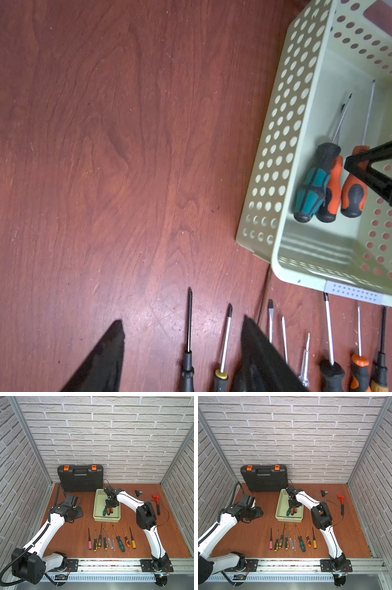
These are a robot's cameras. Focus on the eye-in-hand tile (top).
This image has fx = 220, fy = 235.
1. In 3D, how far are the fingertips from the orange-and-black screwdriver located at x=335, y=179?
About 0.28 m.
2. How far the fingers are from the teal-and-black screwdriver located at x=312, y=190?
The teal-and-black screwdriver located at x=312, y=190 is 0.24 m away.
